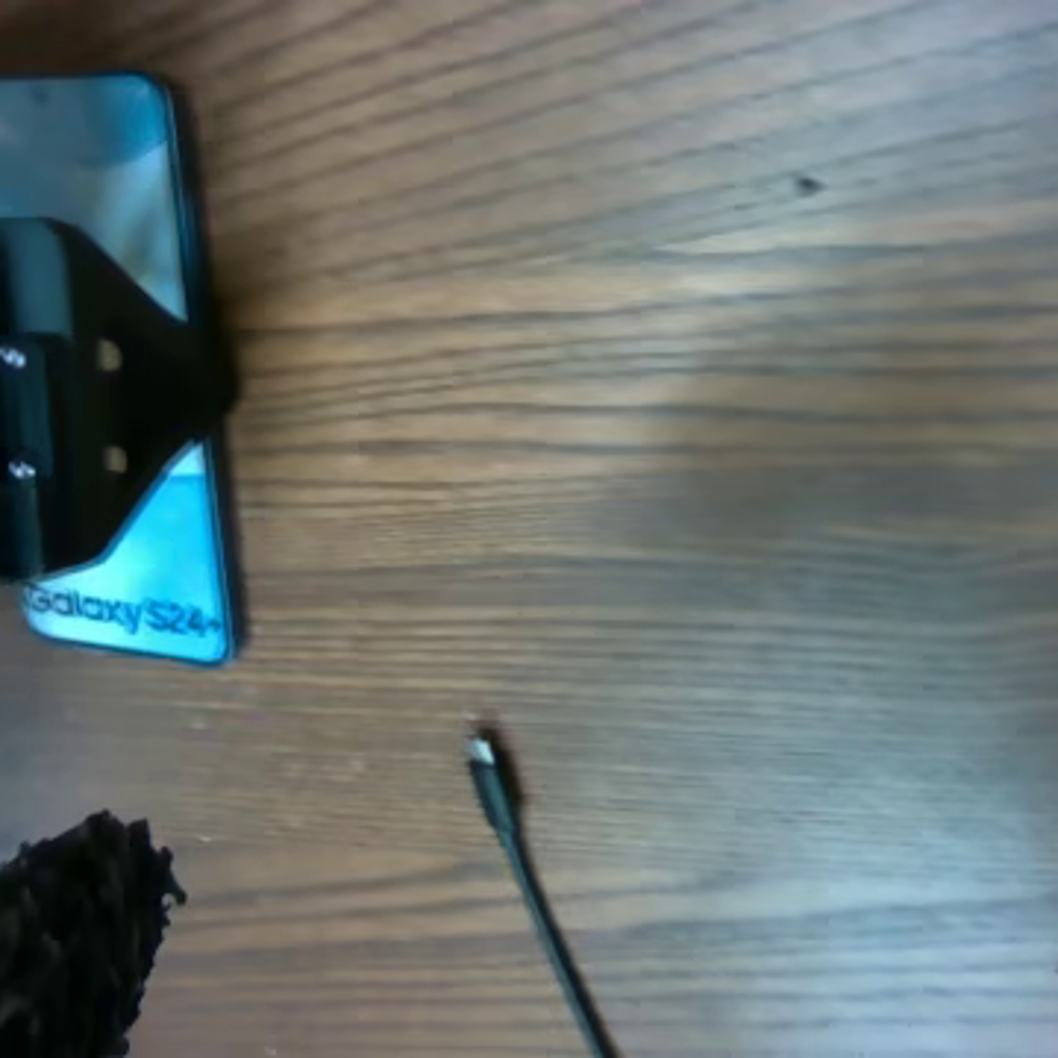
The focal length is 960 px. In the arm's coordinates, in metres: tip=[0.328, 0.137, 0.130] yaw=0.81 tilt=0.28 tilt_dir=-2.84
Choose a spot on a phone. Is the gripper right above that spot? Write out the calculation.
Phone: pixel (63, 148)
Where the gripper would land: (780, 508)
Gap right in the image: about -0.185 m
Gap up in the image: about 0.081 m
Image right, in the arm's axes = (cos(yaw), sin(yaw)) = (cos(0.81), sin(0.81)) = (0.689, 0.724)
Image up, in the arm's axes = (-sin(yaw), cos(yaw)) = (-0.724, 0.689)
Move = gap right * image right + gap up * image up = -0.185 * (0.689, 0.724) + 0.081 * (-0.724, 0.689) = (-0.186, -0.078) m
Goal = tip + move = (0.328, 0.137) + (-0.186, -0.078) = (0.142, 0.059) m
Distance to move = sqrt((-0.186)^2 + (-0.078)^2) = 0.202 m
Lined up (within 0.02 m)? 0.202 >= 0.02, so no
